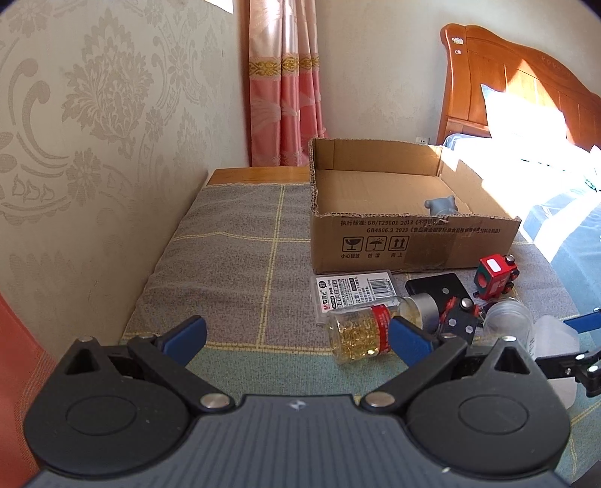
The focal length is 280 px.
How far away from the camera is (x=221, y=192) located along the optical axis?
43.4 cm

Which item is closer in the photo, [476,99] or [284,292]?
[284,292]

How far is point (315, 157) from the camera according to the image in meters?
0.458

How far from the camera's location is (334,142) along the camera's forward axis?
1.454 feet

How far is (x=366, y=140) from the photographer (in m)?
0.439

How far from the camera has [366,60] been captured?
1136 mm

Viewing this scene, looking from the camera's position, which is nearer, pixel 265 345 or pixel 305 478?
pixel 305 478

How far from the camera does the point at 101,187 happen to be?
0.207 m

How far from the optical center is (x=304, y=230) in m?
0.363

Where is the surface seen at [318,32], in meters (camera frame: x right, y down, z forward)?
(0.104, -1.067, 1.046)

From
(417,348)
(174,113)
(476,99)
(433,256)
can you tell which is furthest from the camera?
(476,99)

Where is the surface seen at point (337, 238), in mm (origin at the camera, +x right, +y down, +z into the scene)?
(39, -13, 267)

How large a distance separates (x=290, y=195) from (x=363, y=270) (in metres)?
0.189

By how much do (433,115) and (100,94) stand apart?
158.9cm

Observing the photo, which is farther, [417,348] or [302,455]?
[417,348]

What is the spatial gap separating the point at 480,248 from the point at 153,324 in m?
0.363

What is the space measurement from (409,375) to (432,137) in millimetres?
1666

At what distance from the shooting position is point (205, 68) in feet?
1.412

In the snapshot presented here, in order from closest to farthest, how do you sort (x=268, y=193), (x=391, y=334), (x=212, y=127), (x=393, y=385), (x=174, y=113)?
(x=393, y=385) → (x=391, y=334) → (x=174, y=113) → (x=268, y=193) → (x=212, y=127)

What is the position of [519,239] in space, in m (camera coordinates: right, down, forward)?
(0.362, -0.021, 0.350)

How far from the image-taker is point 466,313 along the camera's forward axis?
0.195 metres

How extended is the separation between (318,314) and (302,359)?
0.046 m

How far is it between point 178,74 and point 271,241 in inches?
11.51
